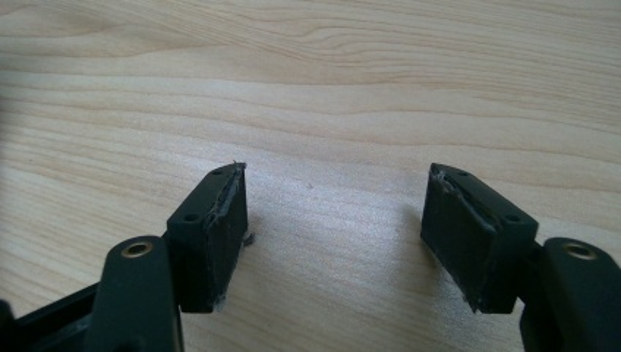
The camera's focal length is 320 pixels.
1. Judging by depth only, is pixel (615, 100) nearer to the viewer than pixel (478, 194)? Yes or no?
No
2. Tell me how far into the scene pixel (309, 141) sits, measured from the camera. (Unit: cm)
12.4 centimetres, roughly.
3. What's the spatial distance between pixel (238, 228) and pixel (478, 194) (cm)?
Roughly 6.1 centimetres in a straight line.
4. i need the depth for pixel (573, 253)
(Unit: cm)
Depth: 6.2 centimetres.
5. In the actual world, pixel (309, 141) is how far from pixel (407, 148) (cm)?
I get 3.8 centimetres.
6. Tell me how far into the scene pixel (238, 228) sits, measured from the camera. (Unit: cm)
Pixel (238, 228) sits about 8.6 centimetres away.
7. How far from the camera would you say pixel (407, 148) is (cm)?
About 12.3 centimetres.
